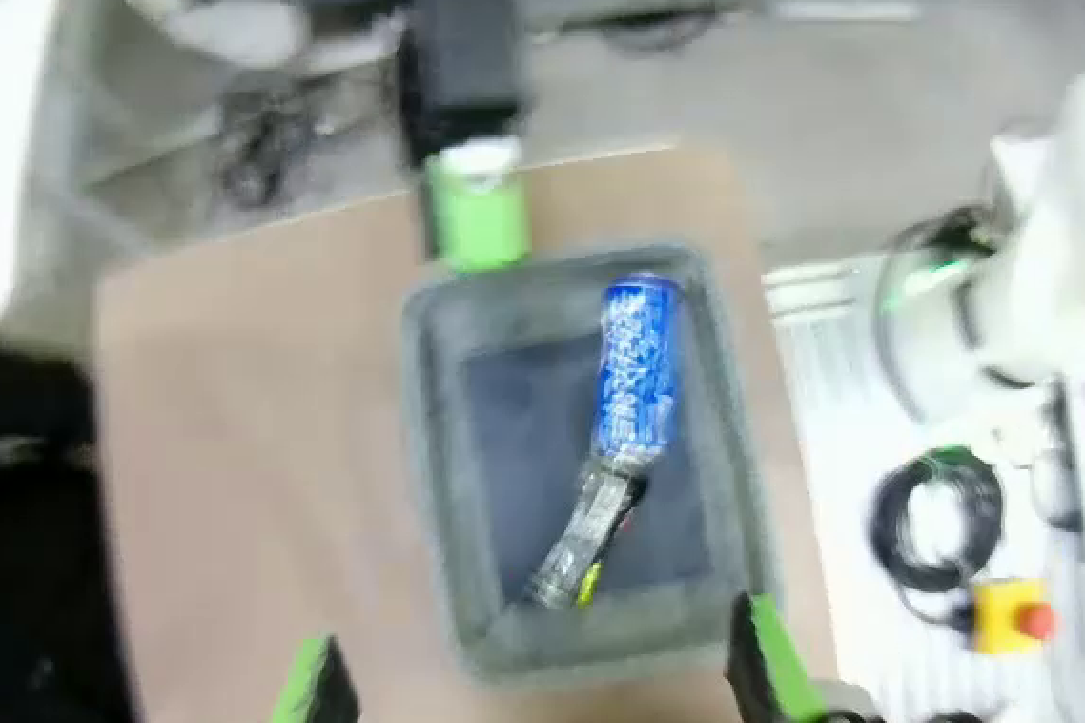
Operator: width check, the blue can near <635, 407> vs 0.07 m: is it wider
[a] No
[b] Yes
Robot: [a] No
